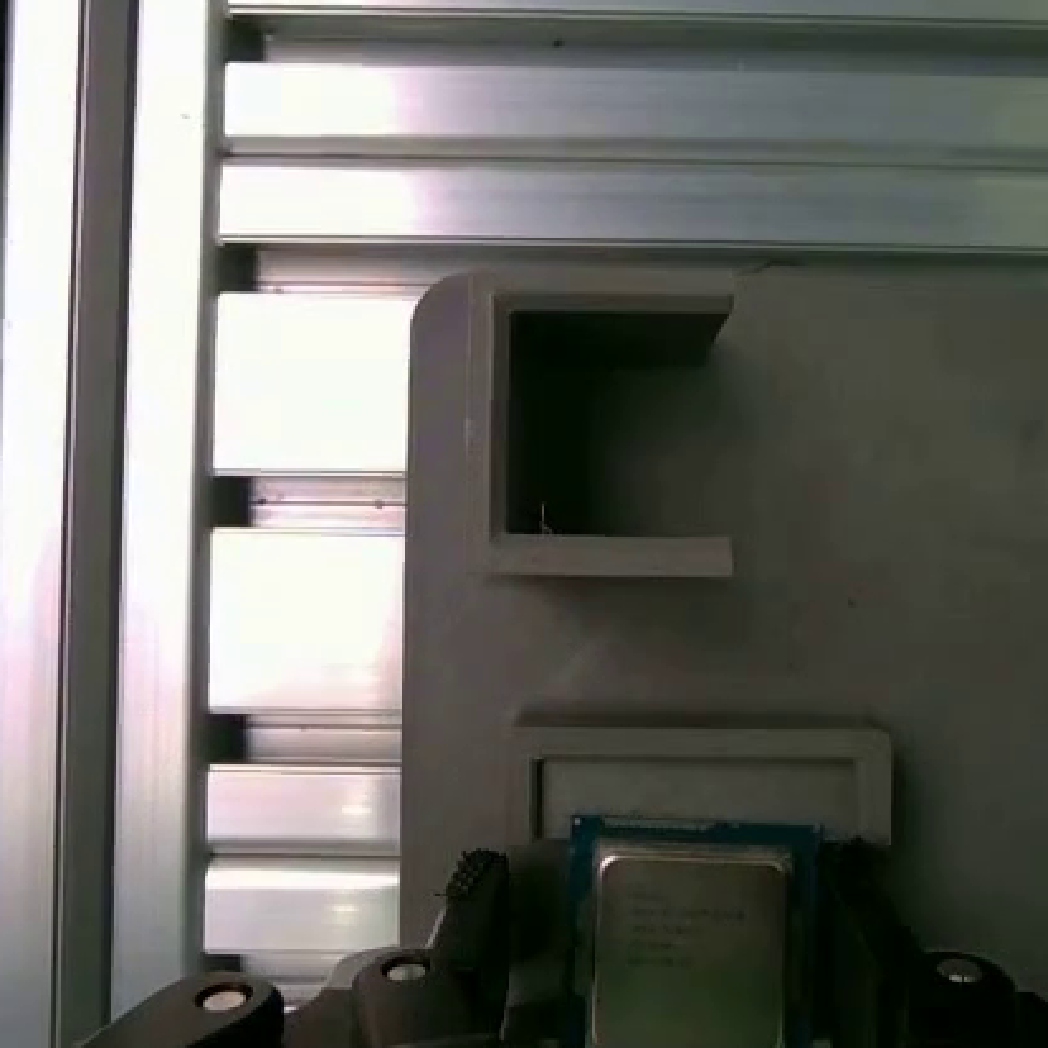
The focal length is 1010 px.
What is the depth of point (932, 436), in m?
0.165
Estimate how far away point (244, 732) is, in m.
0.172
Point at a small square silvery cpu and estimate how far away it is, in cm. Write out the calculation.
Position in the image: (692, 912)
Opposite edges: (575, 938), (808, 949)
Span in the image = √((808 − 575)² + (949 − 938)²) = 233 px
Actual span ≈ 3.5 cm
Depth = focal length × actual span ÷ span in the image = 1010 × 3.5 ÷ 233 = 15.2 cm
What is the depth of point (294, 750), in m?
0.171
